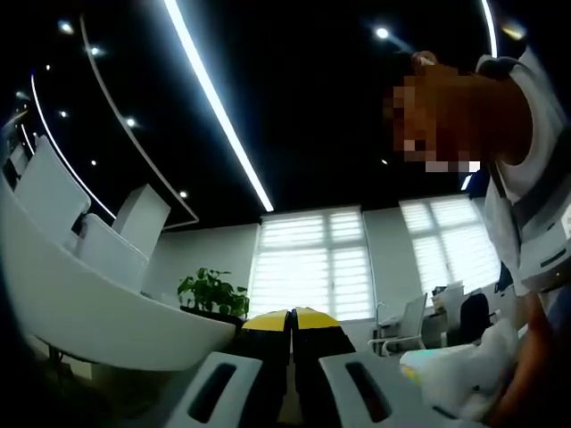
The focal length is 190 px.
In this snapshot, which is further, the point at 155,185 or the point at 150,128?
the point at 155,185

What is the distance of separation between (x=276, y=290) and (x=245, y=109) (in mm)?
2408

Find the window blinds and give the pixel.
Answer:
[312,262]

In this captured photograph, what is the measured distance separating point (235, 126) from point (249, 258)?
76.42 inches

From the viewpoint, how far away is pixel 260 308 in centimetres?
239.3

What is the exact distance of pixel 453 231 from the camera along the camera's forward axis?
7.204ft

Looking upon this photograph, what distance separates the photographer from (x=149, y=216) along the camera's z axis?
262.3 centimetres

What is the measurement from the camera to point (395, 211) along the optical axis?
8.930 feet

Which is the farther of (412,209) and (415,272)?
(412,209)

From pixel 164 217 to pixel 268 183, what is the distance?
204.1 centimetres

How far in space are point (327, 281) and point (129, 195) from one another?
3.754 meters

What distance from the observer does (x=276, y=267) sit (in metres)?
2.751

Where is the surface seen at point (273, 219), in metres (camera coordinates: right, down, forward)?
(-0.322, 0.045, 3.292)

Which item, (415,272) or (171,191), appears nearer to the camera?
(415,272)

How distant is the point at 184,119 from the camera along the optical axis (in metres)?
1.941

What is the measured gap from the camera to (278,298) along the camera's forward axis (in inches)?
96.26

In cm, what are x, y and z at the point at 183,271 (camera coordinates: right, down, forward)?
(-204.5, 102.2, 305.6)

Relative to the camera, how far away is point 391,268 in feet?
7.321
